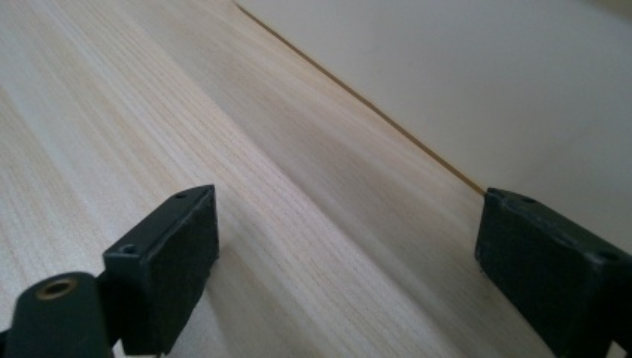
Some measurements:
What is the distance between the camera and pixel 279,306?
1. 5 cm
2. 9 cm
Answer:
2
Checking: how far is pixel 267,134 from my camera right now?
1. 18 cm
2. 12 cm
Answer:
2
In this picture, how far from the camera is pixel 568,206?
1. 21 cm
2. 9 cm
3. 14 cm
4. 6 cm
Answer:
2
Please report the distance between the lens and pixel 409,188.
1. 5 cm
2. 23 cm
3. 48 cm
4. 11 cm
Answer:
4
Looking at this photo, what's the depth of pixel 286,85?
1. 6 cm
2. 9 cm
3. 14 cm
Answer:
3
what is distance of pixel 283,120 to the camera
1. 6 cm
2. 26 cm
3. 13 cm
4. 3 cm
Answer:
3
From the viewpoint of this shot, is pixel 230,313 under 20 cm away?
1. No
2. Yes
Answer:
2
